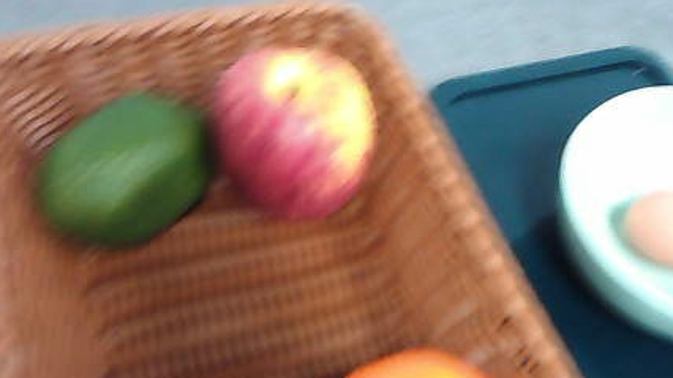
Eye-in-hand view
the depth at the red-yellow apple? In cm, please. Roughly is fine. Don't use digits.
Thirty centimetres
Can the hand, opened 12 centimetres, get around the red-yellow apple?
Yes
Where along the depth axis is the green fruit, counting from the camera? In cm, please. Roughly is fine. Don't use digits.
Twenty-nine centimetres
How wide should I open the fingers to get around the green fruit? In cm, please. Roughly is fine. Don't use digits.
Eight centimetres
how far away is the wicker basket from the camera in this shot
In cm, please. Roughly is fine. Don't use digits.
Thirty-one centimetres
